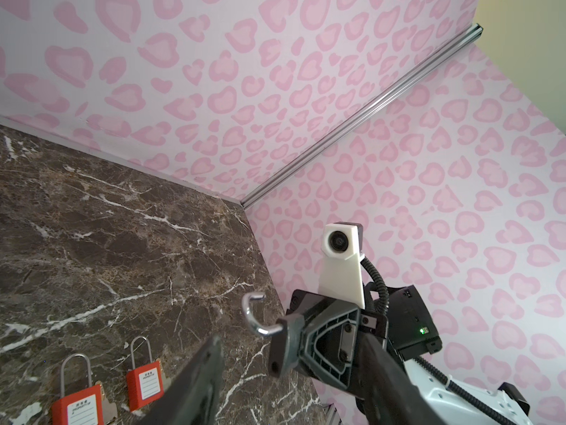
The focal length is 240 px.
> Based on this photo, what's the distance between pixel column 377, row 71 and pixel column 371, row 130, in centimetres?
Somewhere around 17.9 cm.
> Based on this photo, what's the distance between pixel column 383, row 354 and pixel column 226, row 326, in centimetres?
Somewhere around 53.5 cm.
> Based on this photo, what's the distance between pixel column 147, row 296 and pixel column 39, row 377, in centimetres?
Somewhere around 16.0 cm.
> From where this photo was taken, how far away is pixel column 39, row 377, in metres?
Approximately 0.274 m.
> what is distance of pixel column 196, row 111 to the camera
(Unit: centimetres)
Depth: 55.8 cm.
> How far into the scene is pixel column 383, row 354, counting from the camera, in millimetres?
It's 79 mm away.
